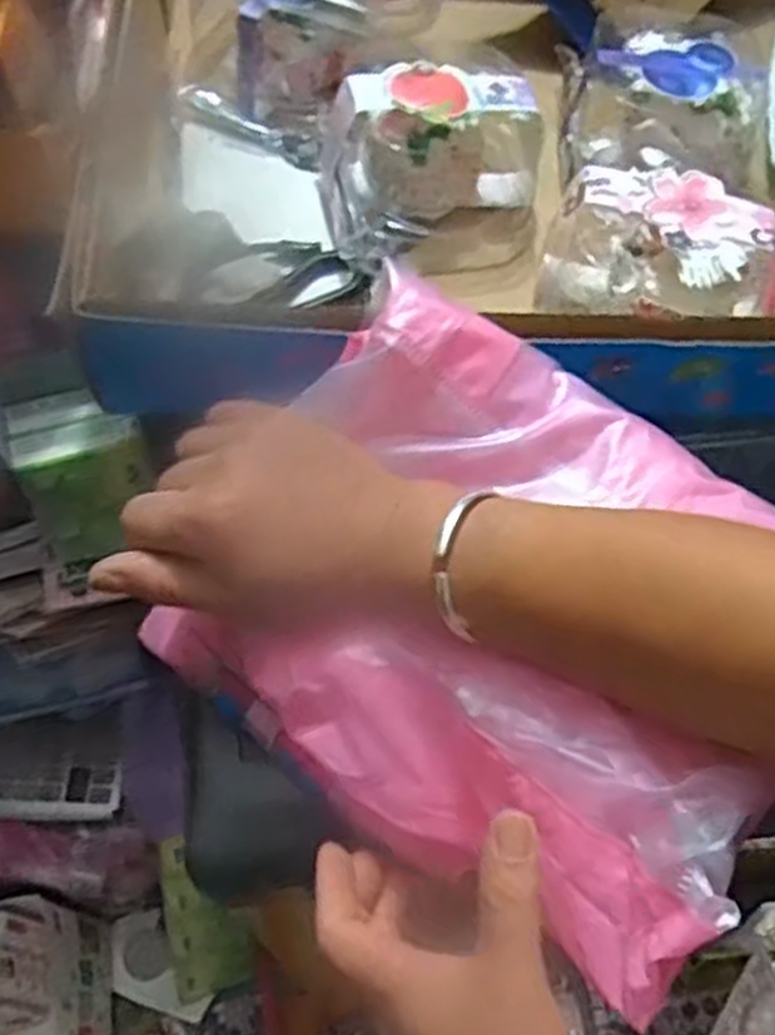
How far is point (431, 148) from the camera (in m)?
0.525
